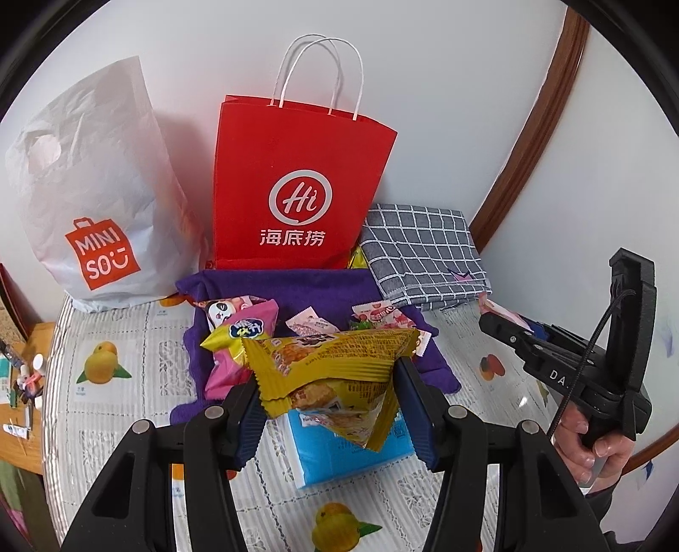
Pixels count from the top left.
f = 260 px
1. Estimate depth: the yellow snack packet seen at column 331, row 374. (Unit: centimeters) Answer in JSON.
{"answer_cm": 9.5}
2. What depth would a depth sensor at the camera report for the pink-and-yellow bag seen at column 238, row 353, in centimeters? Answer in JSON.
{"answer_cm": 24.7}
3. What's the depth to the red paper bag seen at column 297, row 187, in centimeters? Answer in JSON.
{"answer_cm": 30.7}
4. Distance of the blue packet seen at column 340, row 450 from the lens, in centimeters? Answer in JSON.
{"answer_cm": 21.1}
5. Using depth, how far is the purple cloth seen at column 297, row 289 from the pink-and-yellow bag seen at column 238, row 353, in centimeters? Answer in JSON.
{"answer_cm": 18.0}
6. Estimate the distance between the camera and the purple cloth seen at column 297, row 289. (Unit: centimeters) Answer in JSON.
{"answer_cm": 40.9}
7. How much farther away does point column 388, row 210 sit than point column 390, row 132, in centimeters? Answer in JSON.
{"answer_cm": 22.7}
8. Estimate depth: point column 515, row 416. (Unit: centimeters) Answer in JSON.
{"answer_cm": 34.4}
